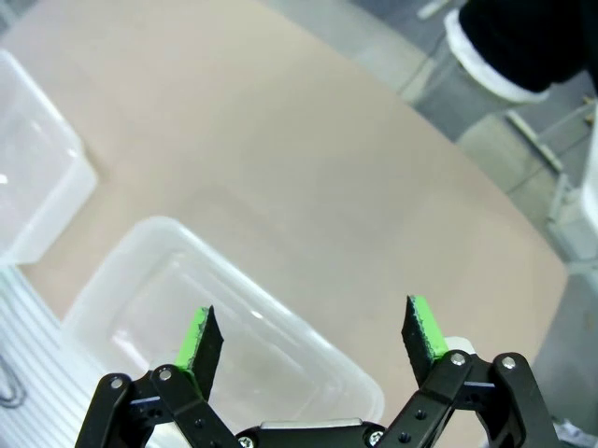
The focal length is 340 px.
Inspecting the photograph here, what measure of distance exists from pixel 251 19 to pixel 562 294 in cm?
75.4

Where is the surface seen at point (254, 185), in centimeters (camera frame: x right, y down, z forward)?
(-6.0, -6.1, 44.7)

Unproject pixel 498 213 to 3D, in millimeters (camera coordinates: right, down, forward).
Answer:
(333, -30, 501)

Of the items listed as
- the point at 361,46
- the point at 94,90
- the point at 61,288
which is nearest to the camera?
the point at 61,288

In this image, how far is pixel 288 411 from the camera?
1.311 feet

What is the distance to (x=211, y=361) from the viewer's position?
0.122 metres

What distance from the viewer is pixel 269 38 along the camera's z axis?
1.622 feet

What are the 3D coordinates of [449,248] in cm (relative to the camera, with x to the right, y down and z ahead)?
(22.4, 2.6, 47.3)

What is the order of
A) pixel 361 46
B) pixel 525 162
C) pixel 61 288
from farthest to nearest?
pixel 525 162, pixel 361 46, pixel 61 288

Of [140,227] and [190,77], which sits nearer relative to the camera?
[140,227]

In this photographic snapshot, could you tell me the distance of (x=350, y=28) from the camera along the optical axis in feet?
5.088

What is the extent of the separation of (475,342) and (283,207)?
0.353 m

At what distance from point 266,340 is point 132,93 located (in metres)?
0.408

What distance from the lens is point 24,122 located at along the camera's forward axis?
408 mm

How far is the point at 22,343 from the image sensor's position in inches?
18.72

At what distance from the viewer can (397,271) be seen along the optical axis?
45.4 cm

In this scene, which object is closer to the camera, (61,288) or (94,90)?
(61,288)

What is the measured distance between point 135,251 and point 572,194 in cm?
268.5

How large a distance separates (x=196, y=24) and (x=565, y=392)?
234.9 centimetres

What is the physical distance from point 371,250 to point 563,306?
177.4cm

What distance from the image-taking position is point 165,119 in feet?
1.459

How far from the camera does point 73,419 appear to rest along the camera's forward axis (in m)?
0.466

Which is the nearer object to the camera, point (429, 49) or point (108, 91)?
point (108, 91)
